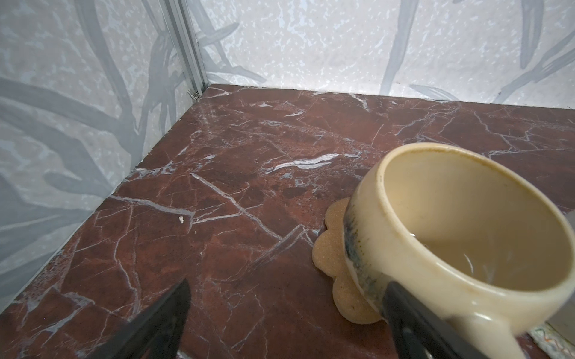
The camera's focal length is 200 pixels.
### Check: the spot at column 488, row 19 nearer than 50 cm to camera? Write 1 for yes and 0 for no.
1

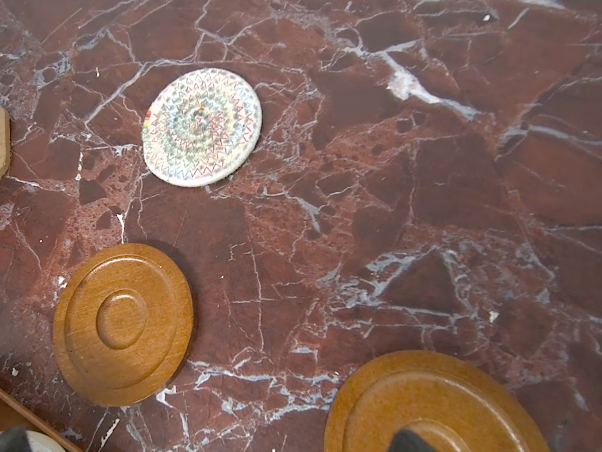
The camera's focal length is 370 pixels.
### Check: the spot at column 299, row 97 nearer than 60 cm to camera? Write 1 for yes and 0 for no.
1

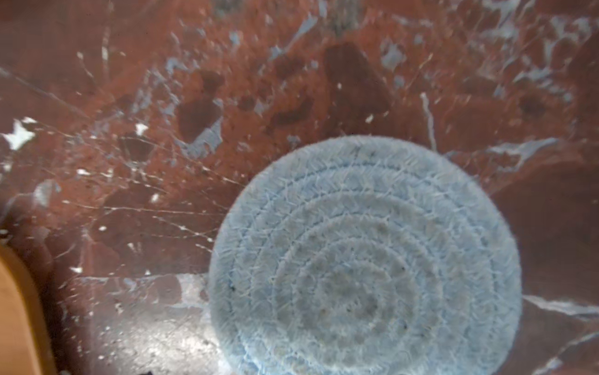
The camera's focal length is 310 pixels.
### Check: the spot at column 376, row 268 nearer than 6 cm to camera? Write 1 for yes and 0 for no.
0

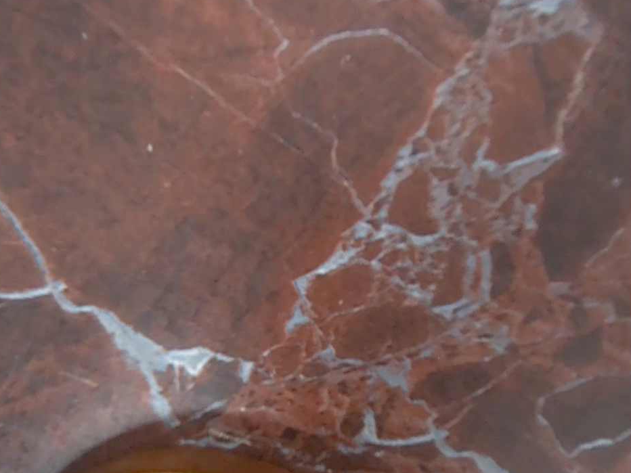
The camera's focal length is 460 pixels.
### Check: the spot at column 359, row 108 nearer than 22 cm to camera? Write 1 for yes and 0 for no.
1

